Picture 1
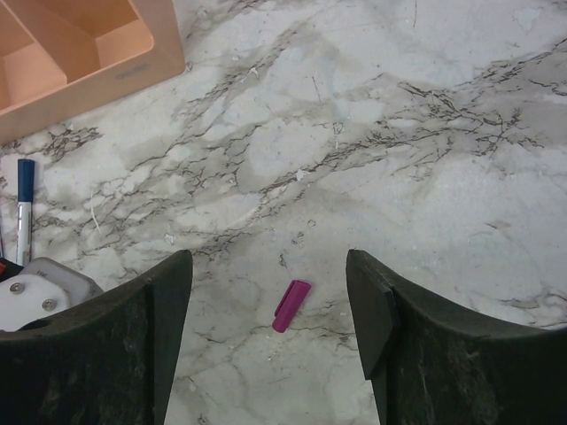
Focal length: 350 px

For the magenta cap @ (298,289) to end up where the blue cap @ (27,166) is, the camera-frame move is 25.2 centimetres left, 9.9 centimetres up and 7.4 centimetres forward.
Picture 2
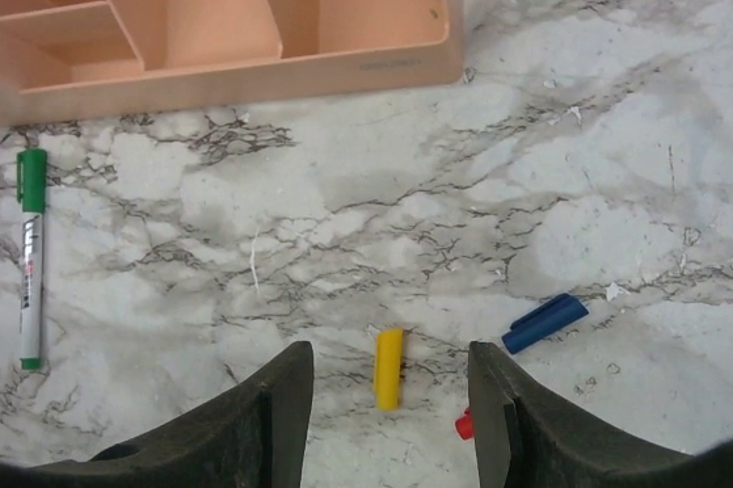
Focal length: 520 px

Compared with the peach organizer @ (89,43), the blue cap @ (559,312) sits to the right in the photo.
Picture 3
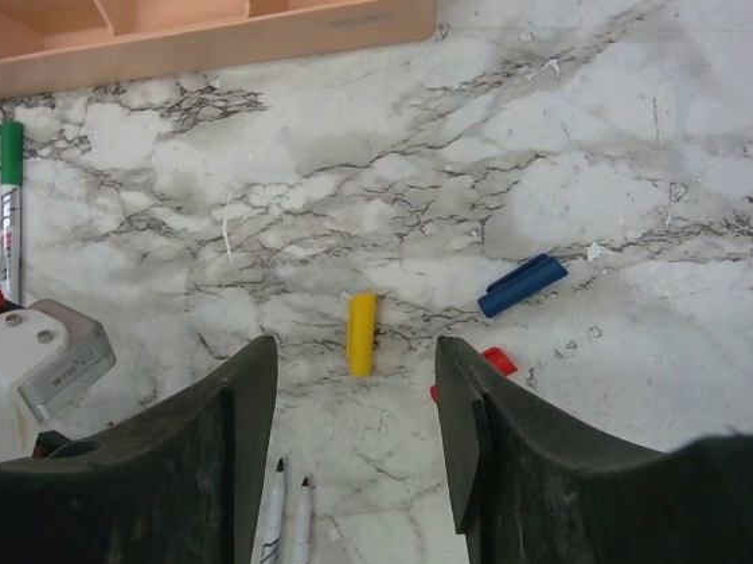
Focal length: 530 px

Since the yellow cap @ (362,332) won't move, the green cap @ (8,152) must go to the right in the image to meet it.
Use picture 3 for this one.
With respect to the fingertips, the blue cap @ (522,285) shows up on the right side of the frame.
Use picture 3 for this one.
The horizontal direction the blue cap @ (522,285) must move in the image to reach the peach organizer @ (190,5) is left.
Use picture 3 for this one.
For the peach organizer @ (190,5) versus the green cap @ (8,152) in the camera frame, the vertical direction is up.
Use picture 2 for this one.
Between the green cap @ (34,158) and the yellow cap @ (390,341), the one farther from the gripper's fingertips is the green cap.
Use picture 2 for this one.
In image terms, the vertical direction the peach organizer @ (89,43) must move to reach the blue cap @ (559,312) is down.
